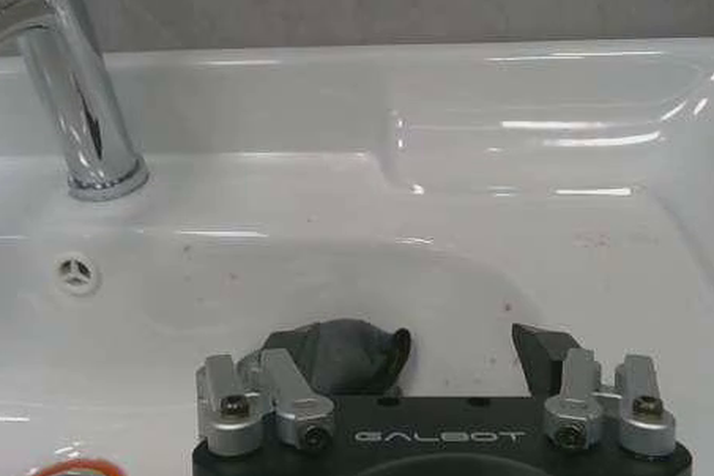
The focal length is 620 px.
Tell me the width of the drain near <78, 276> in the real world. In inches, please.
Approx. 1.1 in.
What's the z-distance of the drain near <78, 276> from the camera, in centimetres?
Approx. 36.7 cm.
